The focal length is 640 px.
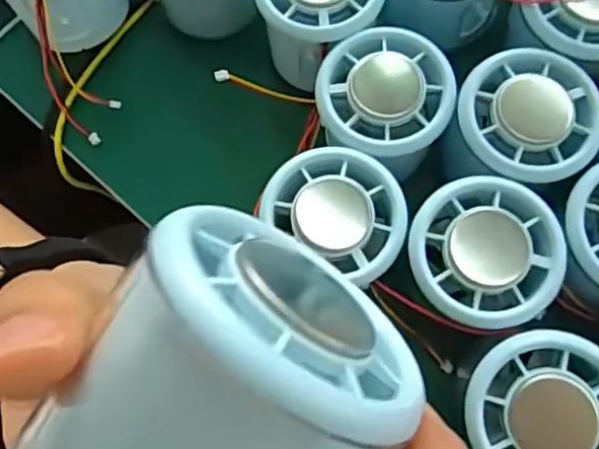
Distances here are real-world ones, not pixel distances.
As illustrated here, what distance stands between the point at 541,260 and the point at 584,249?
1.7 cm

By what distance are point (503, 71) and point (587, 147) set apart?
45 mm

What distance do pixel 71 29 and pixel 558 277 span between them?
24.4cm

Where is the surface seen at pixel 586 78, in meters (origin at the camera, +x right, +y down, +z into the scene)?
(0.116, -0.059, 0.255)

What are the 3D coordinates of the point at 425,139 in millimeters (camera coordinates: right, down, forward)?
(51, -34, 257)

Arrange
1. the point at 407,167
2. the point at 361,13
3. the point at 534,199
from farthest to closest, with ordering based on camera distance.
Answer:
the point at 407,167
the point at 361,13
the point at 534,199

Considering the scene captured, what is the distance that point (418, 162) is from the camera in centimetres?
29.2

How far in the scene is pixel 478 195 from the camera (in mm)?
246

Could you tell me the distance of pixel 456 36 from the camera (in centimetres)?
30.8

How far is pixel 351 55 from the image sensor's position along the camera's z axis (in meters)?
0.266

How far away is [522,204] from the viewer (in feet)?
0.798

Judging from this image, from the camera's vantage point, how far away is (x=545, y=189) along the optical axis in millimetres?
248

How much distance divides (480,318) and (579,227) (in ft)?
0.170

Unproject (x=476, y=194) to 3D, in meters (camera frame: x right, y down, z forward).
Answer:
(0.068, -0.012, 0.246)

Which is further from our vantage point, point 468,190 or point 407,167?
point 407,167

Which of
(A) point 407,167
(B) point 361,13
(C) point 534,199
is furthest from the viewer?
(A) point 407,167

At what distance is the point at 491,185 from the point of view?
0.803 ft

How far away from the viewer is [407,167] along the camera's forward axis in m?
0.294

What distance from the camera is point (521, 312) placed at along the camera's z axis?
0.771ft

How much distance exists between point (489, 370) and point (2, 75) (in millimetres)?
277

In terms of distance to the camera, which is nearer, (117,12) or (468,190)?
(468,190)

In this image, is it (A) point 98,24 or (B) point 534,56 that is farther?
(A) point 98,24

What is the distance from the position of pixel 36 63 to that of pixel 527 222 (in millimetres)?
257
